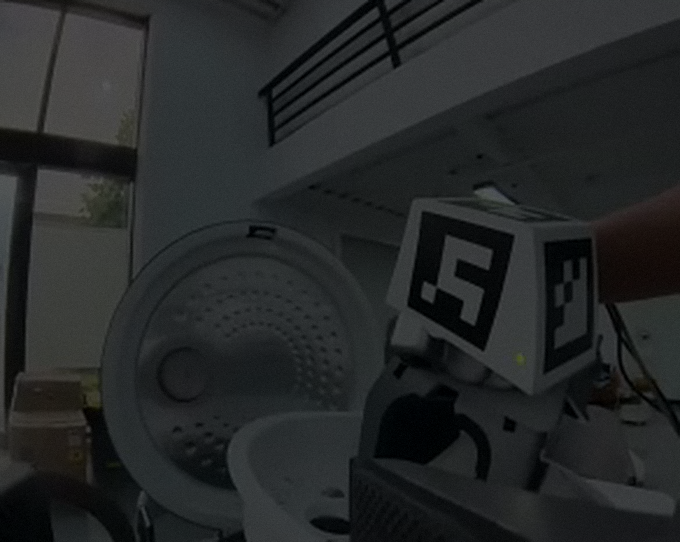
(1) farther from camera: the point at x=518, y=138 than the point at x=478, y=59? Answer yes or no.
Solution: Yes
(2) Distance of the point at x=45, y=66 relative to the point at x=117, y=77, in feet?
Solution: 2.8 ft
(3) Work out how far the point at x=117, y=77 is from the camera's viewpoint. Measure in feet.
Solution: 10.8 ft
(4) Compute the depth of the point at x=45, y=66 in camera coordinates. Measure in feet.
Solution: 8.8 ft
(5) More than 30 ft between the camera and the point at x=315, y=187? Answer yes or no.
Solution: No
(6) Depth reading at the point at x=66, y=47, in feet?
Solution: 9.4 ft
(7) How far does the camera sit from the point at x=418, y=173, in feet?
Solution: 14.1 ft
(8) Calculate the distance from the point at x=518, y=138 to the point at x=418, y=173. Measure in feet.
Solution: 3.8 ft
